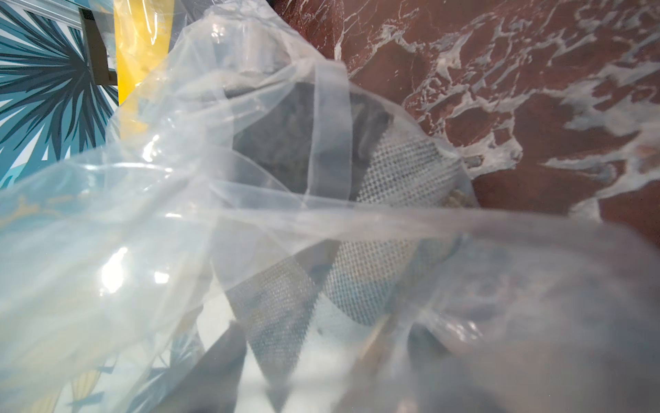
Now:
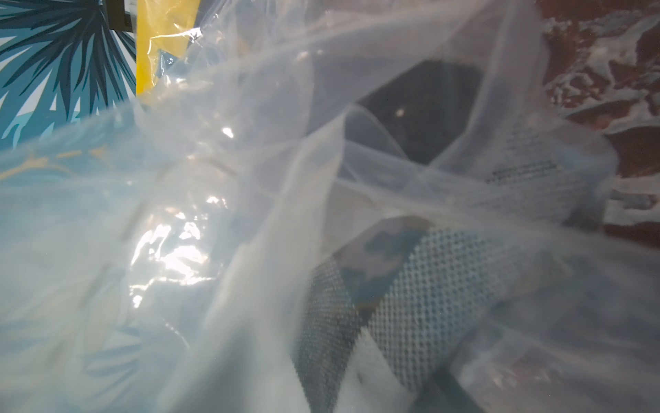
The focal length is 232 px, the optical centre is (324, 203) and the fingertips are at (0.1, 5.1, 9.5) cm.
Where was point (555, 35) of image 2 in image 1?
[418, 53]
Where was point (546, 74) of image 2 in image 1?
[415, 81]
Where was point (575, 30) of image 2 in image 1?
[427, 49]
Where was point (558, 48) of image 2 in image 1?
[420, 62]
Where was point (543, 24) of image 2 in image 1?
[410, 47]
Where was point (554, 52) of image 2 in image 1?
[419, 65]
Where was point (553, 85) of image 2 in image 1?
[421, 88]
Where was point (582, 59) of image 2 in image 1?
[433, 67]
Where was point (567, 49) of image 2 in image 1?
[425, 62]
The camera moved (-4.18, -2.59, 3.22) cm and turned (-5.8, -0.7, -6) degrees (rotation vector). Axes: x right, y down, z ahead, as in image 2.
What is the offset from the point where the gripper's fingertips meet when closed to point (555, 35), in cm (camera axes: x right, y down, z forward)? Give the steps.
Match in image 1: (418, 53)
Lens distortion: small
Without the rotation = (418, 53) rotated by (5.8, 0.7, 6) degrees = (446, 28)
Parallax in x = 446 - 555 = -109 px
Pixels from centre = 446 - 324 = 122 px
Depth = (focal length * move right - pixels from centre * move ahead) / parallax = (232 * (-4.18) - 122 * 3.22) / (-109) = (-969.76 - 392.84) / (-109) = -1362.6 / (-109) = 12.5 cm
Right of the camera: about 12.5 cm
Down from the camera: about -8.4 cm
Offset = (right, down, depth) - fingertips = (12.5, -8.4, 12.5) - (0.1, 5.1, 9.5) = (12.4, -13.5, 3.0) cm
If I closed now, would that point be between the fingertips? no
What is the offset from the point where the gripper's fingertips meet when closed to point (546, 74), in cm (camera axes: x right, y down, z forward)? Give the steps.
Match in image 1: (415, 81)
Lens distortion: small
Without the rotation = (415, 81) rotated by (5.8, 0.7, 6) degrees = (438, 60)
Parallax in x = 438 - 546 = -108 px
Pixels from centre = 438 - 324 = 114 px
Depth = (focal length * move right - pixels from centre * move ahead) / parallax = (232 * (-4.18) - 114 * 3.22) / (-108) = (-969.76 - 367.08) / (-108) = -1336.84 / (-108) = 12.4 cm
Right of the camera: about 11.9 cm
Down from the camera: about -6.4 cm
Offset = (right, down, depth) - fingertips = (11.9, -6.4, 12.4) - (0.1, 5.1, 9.5) = (11.8, -11.5, 2.9) cm
If I closed now, would that point be between the fingertips? no
